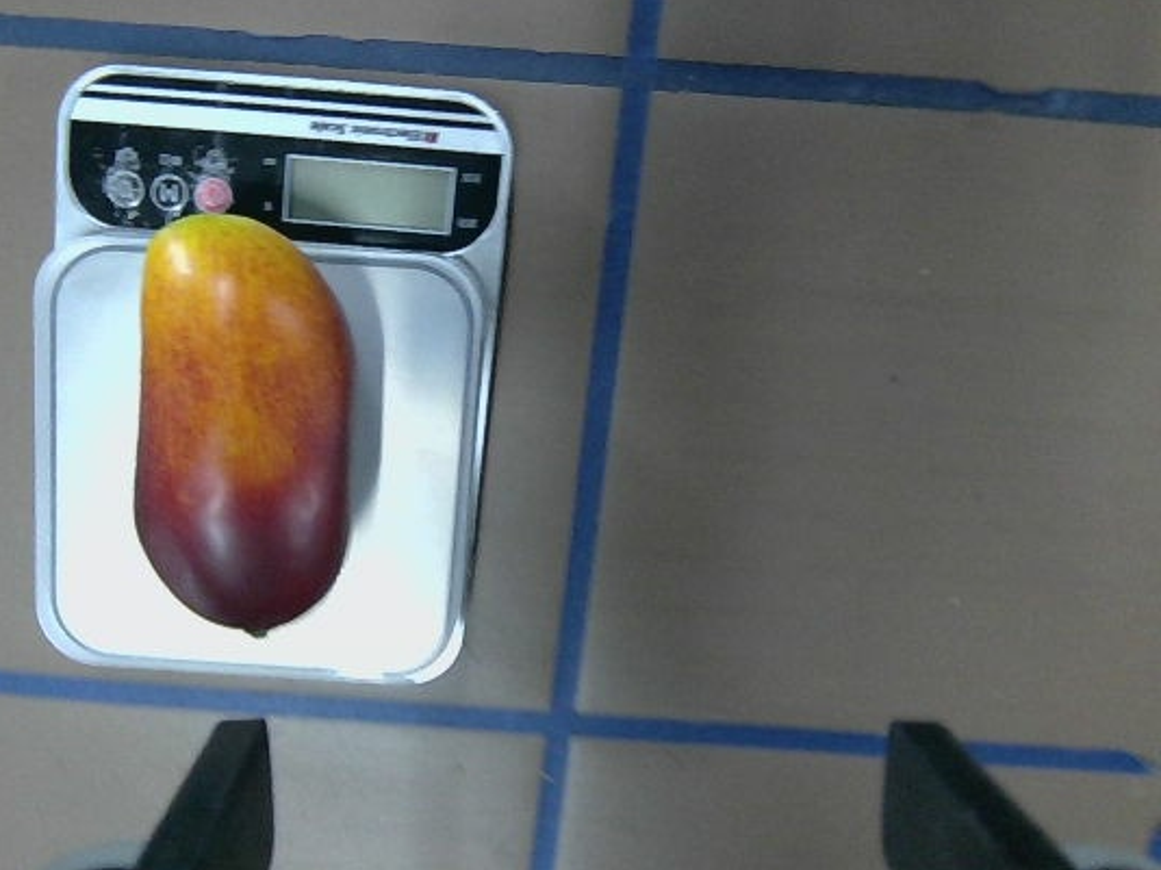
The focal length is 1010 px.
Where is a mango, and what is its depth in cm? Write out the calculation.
Location: (246, 361)
Edge pixels: (238, 627), (249, 219)
Apparent size = sqrt((249 - 238)^2 + (627 - 219)^2) = 408 px
Actual size: about 11.4 cm
Depth = focal length * actual size / apparent size = 1010 * 11.4 / 408 = 28.2 cm
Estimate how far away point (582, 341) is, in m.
0.356
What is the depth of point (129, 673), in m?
0.379
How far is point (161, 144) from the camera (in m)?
0.324
